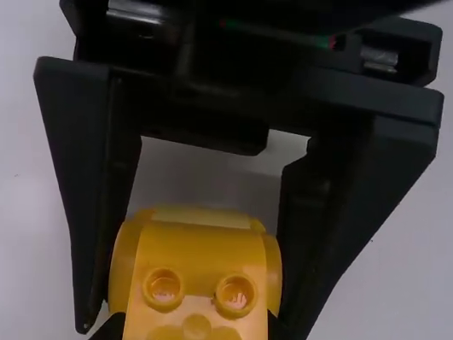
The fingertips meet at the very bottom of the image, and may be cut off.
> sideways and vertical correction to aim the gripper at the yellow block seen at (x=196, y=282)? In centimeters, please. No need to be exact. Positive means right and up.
+0, +2
